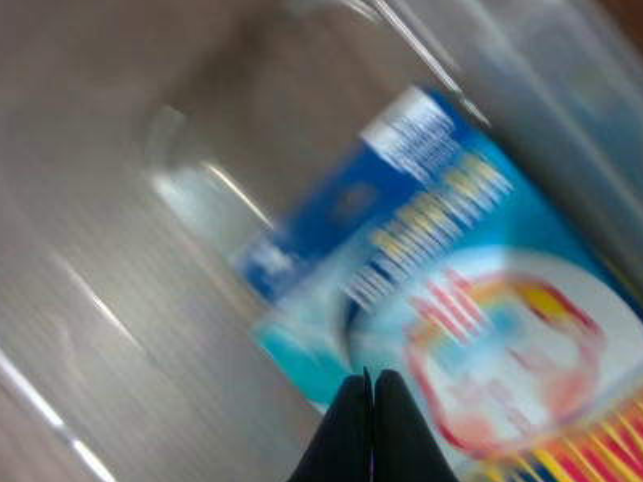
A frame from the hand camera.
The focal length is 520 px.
how far is point <351, 481> from point <330, 214> in real life
I need it in cm.
11.3

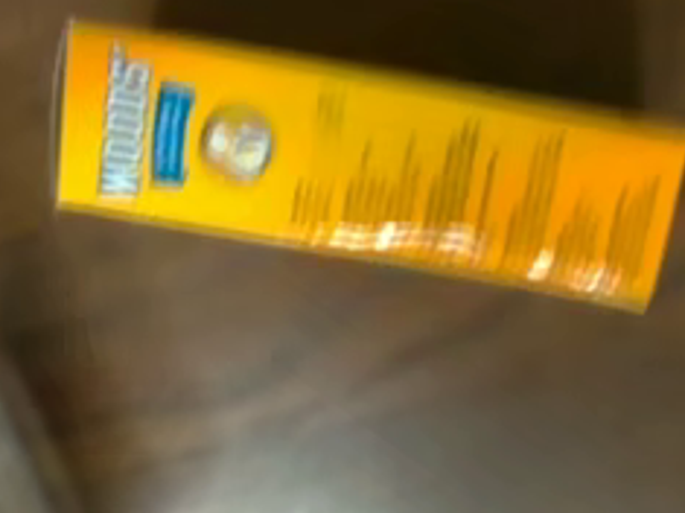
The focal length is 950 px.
how far is point <517, 225> from point <488, 65> in real life
I need it in cm.
6.9

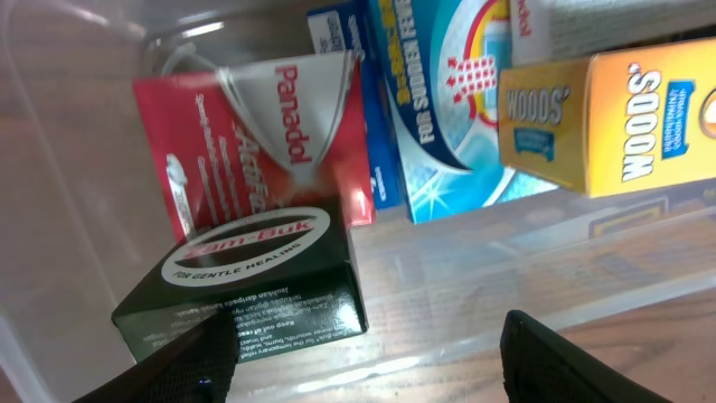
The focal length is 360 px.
how far is point <398, 152> from point <20, 293> in real life
I need it in cm.
20.2

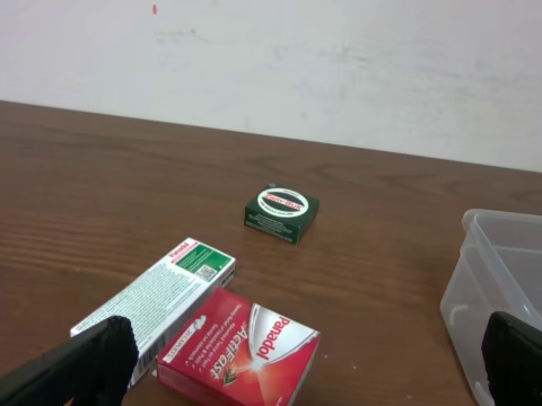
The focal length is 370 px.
how far is point <61, 86> from point <328, 97> in real life
I need it in cm.
41.7

